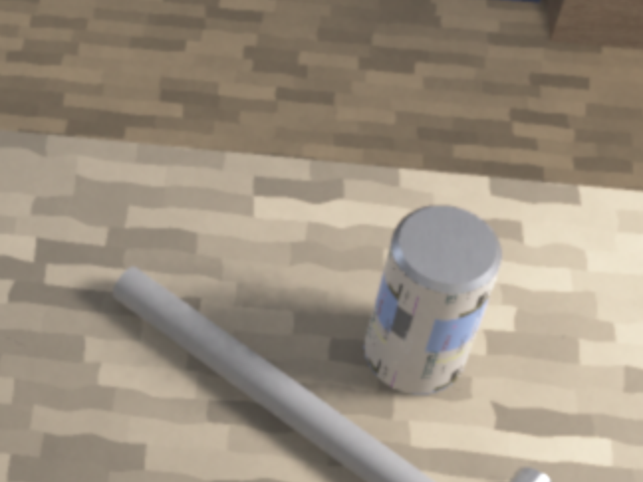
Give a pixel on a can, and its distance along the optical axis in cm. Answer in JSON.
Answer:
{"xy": [431, 298], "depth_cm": 95.6}

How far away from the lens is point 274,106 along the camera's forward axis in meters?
2.20

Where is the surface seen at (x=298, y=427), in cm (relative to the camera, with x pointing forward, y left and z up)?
(100.1, 1.4, -11.7)

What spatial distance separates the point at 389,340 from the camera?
39.66 inches

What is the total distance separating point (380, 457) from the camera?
3.227 ft

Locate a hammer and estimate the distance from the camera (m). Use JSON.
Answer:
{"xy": [358, 451], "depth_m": 0.986}

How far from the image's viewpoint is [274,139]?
216.1cm

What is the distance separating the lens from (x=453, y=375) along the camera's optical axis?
40.81 inches

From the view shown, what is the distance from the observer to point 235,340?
1.02m

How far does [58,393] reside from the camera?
101.2 cm

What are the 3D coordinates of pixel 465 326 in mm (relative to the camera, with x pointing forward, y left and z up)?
(986, -87, -52)

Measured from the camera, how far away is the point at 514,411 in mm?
1046
